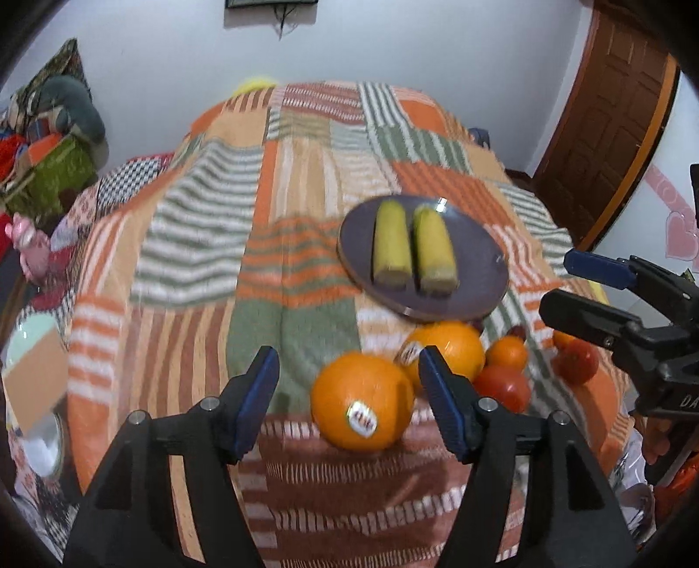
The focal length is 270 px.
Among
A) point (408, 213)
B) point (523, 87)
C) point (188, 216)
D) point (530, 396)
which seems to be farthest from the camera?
point (523, 87)

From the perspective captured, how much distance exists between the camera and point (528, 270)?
0.30 meters

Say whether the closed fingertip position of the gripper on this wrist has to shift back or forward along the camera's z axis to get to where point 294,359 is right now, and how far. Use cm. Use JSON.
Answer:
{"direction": "forward", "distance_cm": 6.5}

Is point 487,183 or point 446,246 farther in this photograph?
point 487,183

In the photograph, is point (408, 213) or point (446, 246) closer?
point (446, 246)

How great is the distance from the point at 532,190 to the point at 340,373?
242.1 cm

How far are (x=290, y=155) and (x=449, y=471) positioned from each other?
1.410ft

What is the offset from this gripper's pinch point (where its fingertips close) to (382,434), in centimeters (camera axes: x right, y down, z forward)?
(1.8, 5.1, 0.3)

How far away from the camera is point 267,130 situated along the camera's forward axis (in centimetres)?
39.7

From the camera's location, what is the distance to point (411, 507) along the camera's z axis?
0.401ft

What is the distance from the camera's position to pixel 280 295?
0.772ft

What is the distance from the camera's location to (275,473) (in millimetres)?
138

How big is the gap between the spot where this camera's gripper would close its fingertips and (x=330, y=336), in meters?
0.08

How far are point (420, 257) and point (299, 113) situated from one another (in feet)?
1.26

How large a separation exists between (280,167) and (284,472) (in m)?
0.37

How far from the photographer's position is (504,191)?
16.45 inches

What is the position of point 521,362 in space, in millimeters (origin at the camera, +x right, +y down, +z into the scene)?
(144, 68, 186)

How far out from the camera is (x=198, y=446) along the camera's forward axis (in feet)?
0.17

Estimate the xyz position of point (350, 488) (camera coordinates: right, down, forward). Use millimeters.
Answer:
(0, 131, 133)

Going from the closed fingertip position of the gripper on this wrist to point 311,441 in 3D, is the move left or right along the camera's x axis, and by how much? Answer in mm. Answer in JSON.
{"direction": "left", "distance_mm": 26}

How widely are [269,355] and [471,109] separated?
1.82 metres

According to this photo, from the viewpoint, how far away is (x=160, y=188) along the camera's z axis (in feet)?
0.88

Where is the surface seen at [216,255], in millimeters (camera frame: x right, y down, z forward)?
(-140, -27, 255)

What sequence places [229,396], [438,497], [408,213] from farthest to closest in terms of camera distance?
[408,213], [438,497], [229,396]

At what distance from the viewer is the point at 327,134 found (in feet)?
1.41

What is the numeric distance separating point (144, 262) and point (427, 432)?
0.974 ft
